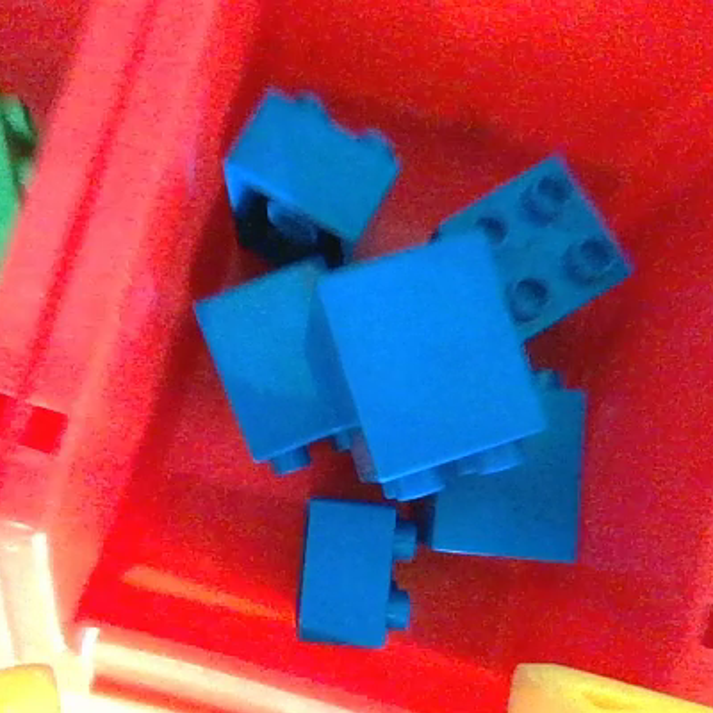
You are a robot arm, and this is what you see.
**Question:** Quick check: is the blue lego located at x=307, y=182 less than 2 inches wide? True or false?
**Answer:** True

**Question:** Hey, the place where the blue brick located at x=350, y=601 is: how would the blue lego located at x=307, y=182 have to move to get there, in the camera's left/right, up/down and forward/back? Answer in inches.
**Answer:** Right: 0.4 inches; down: 3.5 inches; forward: 0.2 inches

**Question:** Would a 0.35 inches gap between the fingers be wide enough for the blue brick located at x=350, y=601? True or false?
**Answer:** False

